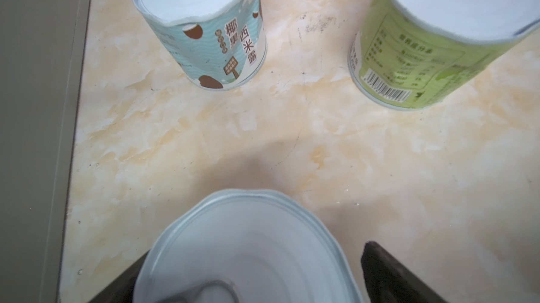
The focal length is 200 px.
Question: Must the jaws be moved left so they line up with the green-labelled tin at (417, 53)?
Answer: no

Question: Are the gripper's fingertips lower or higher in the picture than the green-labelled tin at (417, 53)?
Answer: lower

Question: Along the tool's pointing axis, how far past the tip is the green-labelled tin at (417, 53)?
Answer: approximately 45 millimeters

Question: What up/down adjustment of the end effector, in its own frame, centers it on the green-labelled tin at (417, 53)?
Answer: up 78 millimeters

